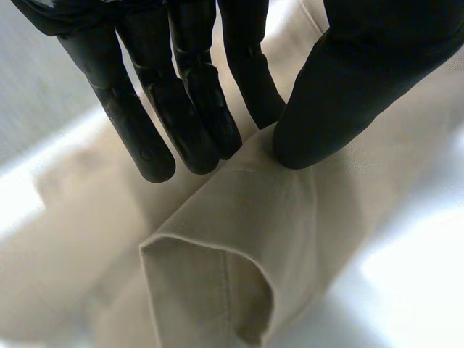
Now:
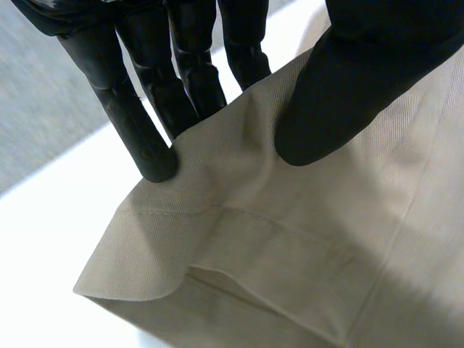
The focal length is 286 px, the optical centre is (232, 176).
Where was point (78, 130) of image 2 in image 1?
[45, 128]
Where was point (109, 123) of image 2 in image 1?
[73, 122]
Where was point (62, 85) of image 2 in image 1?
[30, 89]
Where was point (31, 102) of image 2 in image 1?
[2, 103]
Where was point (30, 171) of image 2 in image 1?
[2, 163]
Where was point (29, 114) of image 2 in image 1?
[0, 113]
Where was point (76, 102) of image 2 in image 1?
[43, 104]
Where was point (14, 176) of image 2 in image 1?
out of view
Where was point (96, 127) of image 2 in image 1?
[61, 125]
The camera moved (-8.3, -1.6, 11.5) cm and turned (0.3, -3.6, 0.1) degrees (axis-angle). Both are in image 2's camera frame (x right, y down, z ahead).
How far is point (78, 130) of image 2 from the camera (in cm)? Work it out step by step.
Match in image 1: (45, 128)
Lens distortion: small
Without the rotation = (45, 128) rotated by (-0.3, 3.6, -0.1) degrees = (70, 132)
Disparity in x = 70 - 78 = -8 px, too small to triangulate
Depth by eye ≈ 57.3 cm
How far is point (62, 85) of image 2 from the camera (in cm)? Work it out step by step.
Match in image 1: (30, 89)
Lens distortion: small
Without the rotation = (30, 89) rotated by (-0.3, 3.6, -0.1) degrees = (56, 94)
Disparity in y = 94 - 85 = 9 px, too small to triangulate
Depth by eye ≈ 53.2 cm
